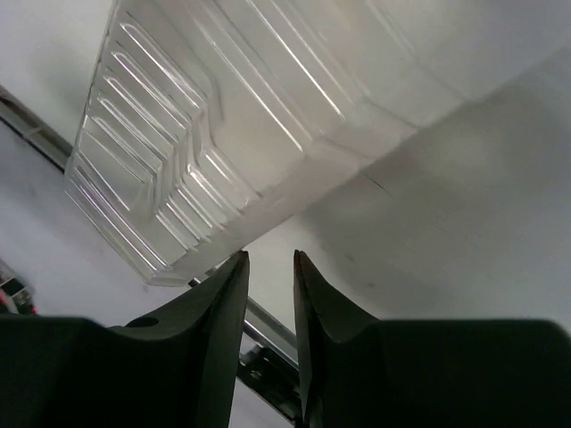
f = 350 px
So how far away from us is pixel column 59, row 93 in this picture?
25.4 cm
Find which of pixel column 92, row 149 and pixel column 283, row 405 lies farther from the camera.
pixel column 283, row 405
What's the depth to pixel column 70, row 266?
46.1 cm
